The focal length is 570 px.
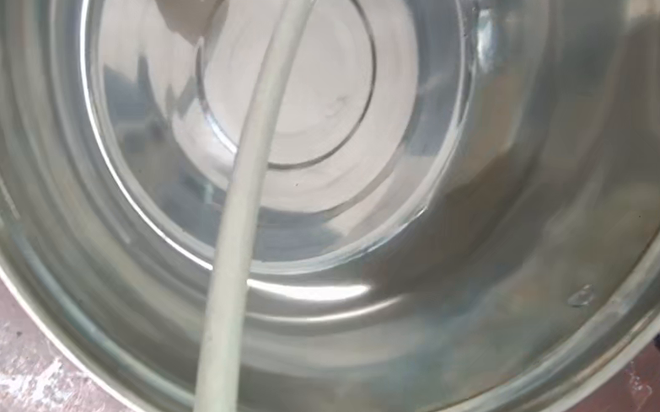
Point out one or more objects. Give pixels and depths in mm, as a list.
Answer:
- soup [451,191]: 301 mm
- spoon [245,197]: 111 mm

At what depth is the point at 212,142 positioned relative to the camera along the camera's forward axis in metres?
0.272

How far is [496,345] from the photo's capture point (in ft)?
0.731

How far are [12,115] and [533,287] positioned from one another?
0.197 m

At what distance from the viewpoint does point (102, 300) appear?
0.562 feet

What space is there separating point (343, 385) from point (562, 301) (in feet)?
0.278

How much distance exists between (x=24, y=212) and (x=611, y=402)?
347 mm

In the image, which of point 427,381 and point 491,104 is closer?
point 427,381

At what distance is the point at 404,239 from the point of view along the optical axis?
0.975 ft

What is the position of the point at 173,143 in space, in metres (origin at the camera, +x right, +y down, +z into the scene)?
(-0.075, -0.028, 0.265)

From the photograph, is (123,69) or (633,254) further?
(123,69)

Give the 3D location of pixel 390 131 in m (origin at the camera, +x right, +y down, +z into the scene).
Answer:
(0.027, -0.034, 0.301)

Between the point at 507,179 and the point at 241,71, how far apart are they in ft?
0.424

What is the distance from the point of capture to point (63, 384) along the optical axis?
0.840 feet

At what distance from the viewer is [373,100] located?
0.973ft

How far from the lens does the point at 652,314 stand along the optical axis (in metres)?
0.211

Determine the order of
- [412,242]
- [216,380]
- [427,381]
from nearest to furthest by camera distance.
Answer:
[216,380]
[427,381]
[412,242]

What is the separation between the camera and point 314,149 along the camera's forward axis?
28.9 centimetres
